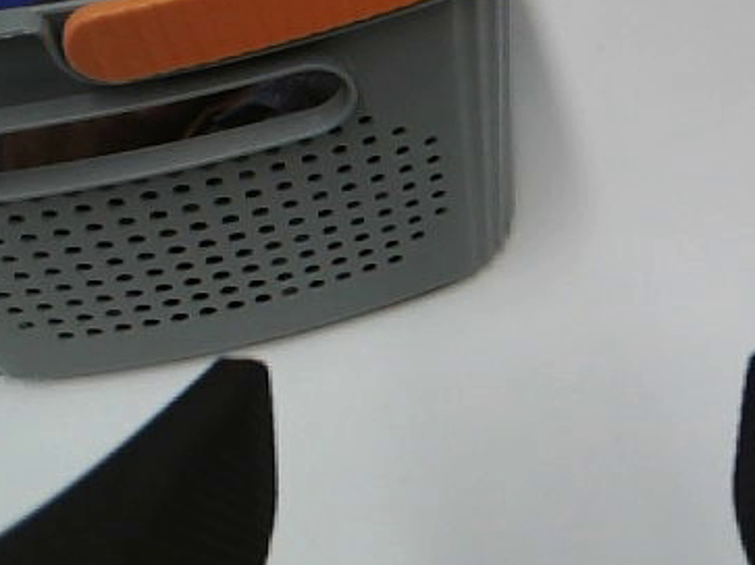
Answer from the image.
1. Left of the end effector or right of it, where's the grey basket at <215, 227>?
left
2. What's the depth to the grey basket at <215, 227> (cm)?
34.6 cm
